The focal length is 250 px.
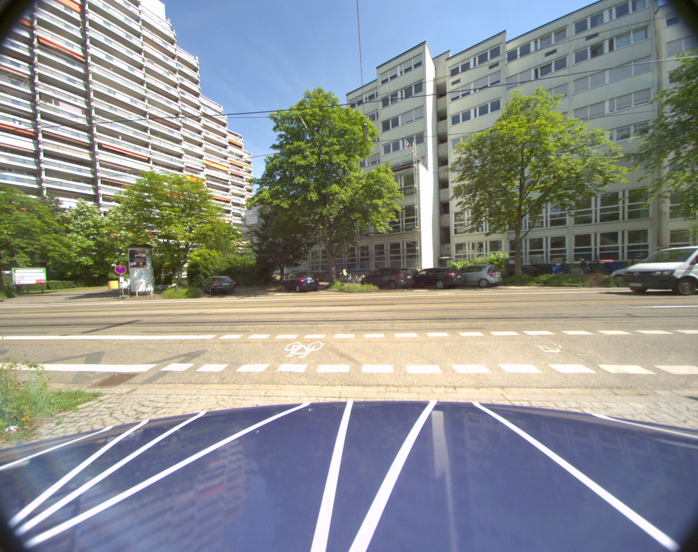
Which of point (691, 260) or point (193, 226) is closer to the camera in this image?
point (691, 260)

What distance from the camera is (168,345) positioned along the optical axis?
6165mm

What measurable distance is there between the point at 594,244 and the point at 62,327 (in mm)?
42018

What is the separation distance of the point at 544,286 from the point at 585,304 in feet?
24.2

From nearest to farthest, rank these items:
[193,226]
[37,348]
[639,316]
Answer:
[37,348], [639,316], [193,226]

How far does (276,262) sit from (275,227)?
508cm

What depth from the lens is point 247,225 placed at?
117 feet

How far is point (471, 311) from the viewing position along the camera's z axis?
8807 mm

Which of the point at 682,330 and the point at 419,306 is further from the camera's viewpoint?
the point at 419,306

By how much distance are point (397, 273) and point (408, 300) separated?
444 cm

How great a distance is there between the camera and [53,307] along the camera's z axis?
15559mm

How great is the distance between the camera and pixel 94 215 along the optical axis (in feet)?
109

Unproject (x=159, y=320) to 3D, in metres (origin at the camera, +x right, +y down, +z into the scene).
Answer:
(-7.20, 1.58, 9.27)

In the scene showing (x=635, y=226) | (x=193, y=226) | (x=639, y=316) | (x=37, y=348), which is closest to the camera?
(x=37, y=348)

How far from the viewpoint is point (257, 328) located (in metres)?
7.22

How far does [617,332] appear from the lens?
563 centimetres

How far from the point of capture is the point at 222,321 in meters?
8.58

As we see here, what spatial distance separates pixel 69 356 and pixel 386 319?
7.94 m

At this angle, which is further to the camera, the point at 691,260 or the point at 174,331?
the point at 691,260

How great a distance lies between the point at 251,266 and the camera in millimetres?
25045

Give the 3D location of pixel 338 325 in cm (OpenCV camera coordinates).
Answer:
(-37, 139, 734)

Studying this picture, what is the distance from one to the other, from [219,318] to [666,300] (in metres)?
17.2

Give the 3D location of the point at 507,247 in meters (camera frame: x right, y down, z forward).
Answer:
(16.88, -3.41, 26.34)
